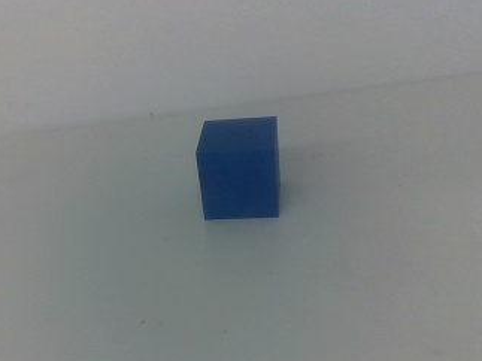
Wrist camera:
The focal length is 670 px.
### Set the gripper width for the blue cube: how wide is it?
Roughly 1.9 inches.

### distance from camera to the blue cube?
I'd say 16.0 inches.

